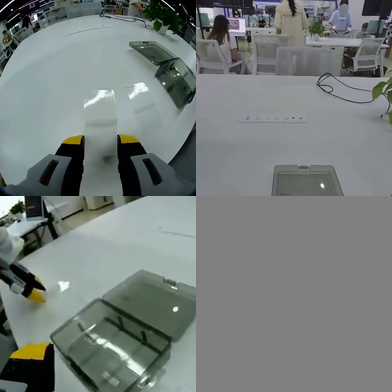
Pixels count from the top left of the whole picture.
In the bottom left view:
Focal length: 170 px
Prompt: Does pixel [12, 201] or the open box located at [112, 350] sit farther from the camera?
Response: pixel [12, 201]

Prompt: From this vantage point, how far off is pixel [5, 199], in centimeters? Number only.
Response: 361.2

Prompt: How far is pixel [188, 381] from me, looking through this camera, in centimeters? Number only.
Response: 19.1

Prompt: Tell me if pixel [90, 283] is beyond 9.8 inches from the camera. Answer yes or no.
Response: Yes

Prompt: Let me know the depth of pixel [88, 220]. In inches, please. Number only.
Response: 148.8

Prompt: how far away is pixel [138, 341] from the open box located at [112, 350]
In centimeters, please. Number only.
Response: 4.5

